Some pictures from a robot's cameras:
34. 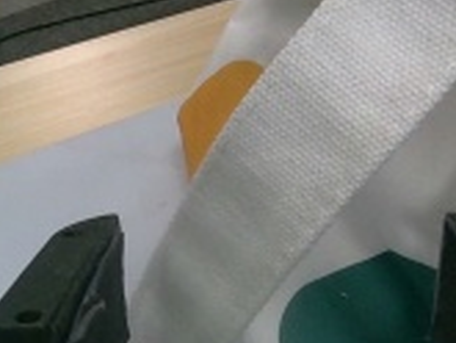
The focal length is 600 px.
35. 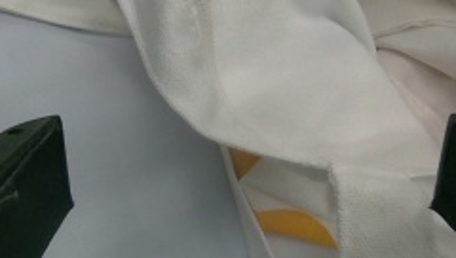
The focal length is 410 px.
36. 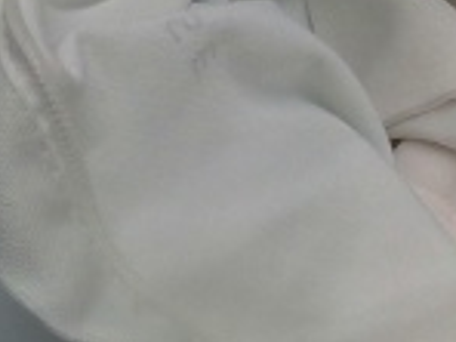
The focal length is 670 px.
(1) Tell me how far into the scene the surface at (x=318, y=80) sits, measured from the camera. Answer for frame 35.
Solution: 0.169 metres.
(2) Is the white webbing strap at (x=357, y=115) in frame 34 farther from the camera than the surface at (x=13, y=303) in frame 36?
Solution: No.
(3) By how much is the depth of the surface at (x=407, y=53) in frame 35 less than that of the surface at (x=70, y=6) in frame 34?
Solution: 1.330 metres.
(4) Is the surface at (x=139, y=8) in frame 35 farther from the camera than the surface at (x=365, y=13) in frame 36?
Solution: No.
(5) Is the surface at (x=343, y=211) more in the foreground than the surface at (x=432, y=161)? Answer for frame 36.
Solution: Yes.
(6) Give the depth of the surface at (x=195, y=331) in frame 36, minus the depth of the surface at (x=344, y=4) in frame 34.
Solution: 0.058 metres.
